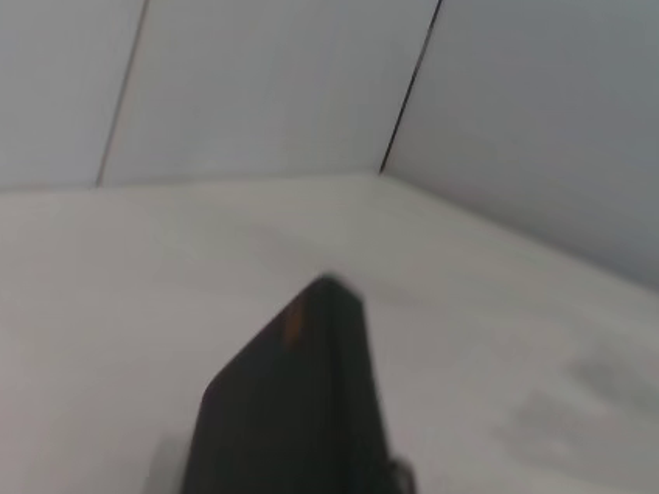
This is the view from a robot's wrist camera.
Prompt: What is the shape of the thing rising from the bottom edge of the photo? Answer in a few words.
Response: Angular, narrowing towards the top

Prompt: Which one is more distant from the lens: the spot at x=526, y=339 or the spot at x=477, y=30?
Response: The spot at x=477, y=30.

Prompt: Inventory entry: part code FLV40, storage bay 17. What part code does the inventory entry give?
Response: The part code in the entry is FLV40.

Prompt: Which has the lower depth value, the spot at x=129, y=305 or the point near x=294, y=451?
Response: The point near x=294, y=451.

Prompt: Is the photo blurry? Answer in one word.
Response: Yes

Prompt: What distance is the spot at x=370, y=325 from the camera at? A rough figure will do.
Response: 52 cm.

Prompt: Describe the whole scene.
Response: A dark, angular object rises from the bottom edge of a blurry view, with a faint orange mark near its top. Behind it is a pale, mostly empty surface with some greyish smudges on the right. Light grey walls with thin dark seams stand at the back and right.

